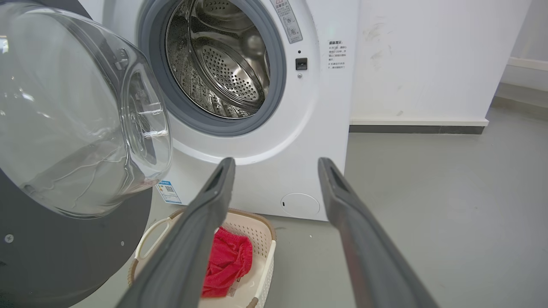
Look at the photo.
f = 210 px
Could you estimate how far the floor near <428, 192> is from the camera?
approximately 72.3 cm

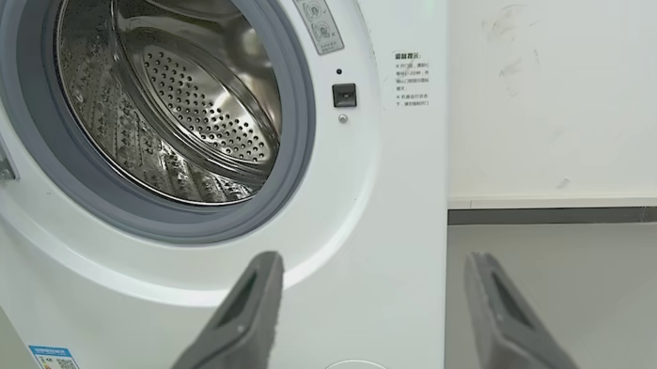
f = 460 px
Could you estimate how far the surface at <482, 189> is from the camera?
approximately 109.0 cm

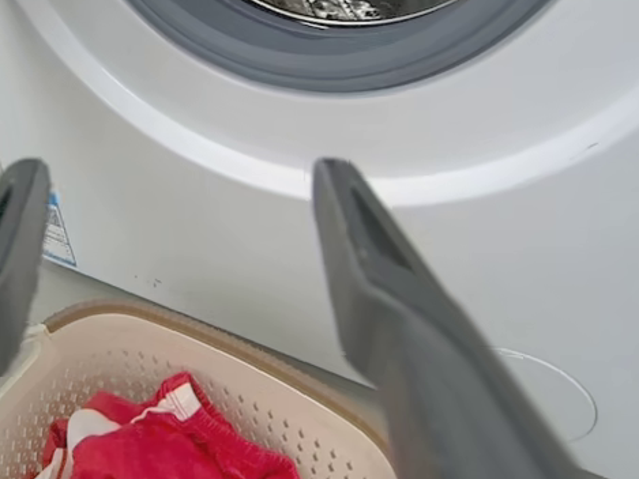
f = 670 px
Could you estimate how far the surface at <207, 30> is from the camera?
approximately 45.9 cm

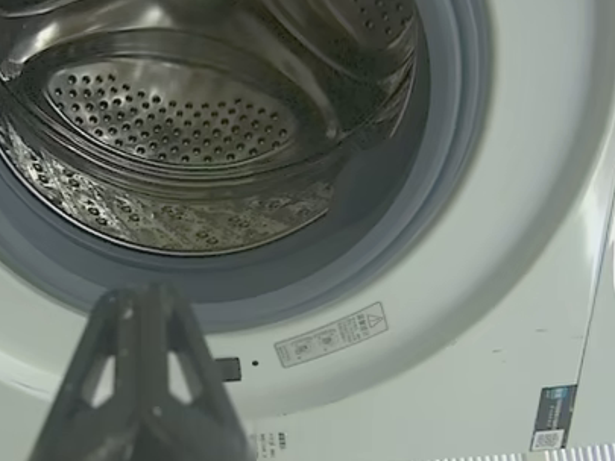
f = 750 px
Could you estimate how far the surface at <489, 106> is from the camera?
approximately 47.1 cm

